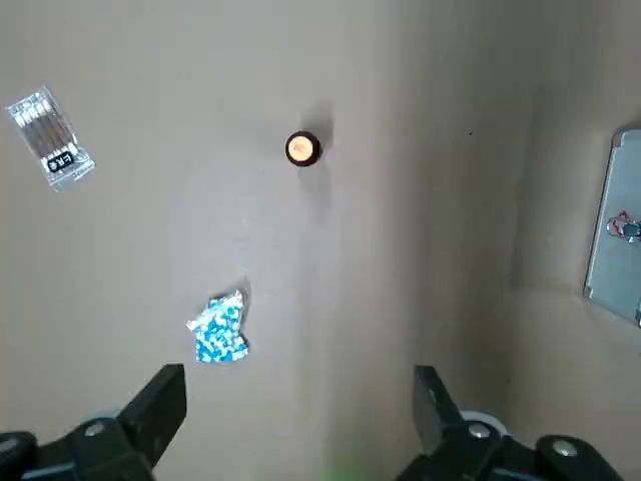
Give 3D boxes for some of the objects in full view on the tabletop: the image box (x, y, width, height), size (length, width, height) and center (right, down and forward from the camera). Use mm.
1. blue white plastic packet: [186, 290, 62, 73], [116, 89, 22], [-162, 136, 616] mm

